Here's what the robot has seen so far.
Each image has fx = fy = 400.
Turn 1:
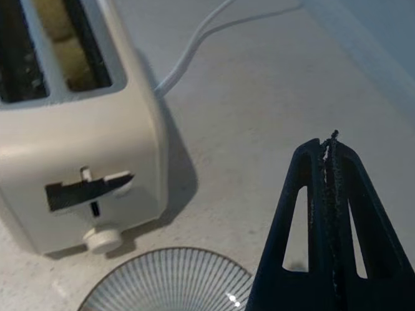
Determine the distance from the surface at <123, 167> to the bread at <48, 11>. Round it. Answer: 12cm
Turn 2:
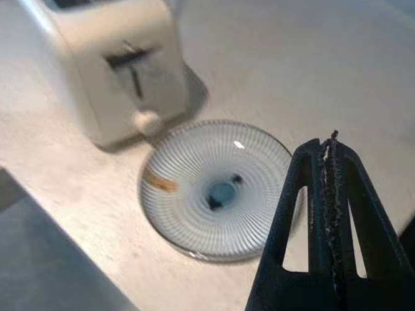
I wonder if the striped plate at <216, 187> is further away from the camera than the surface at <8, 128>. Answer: no
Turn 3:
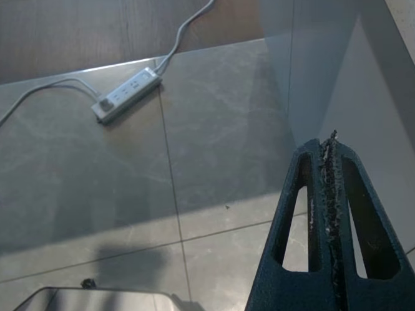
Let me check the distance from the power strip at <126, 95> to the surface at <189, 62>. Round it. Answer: 21cm
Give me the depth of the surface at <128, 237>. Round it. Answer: 104cm
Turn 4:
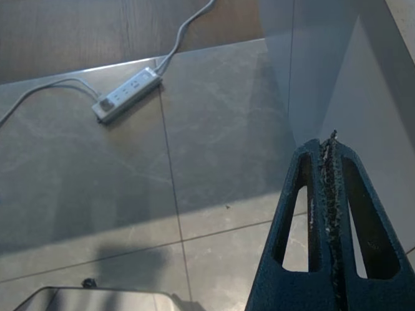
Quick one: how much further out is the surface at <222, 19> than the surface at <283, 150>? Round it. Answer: 21cm
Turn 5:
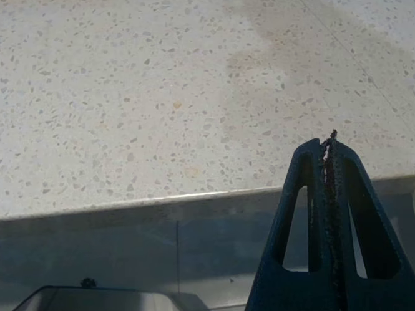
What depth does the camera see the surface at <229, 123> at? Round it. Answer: 24cm
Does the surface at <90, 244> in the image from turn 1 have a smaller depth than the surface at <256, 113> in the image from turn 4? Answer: yes
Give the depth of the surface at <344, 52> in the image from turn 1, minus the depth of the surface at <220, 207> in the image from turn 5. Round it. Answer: 34cm
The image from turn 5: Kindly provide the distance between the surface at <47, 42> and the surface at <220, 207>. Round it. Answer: 15cm
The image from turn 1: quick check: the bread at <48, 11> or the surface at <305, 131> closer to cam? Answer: the bread at <48, 11>
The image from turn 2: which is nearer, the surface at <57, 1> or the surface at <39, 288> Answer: the surface at <57, 1>
